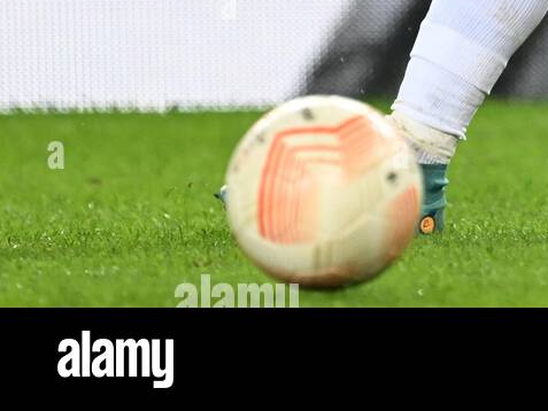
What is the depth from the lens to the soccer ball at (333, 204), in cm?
678.9
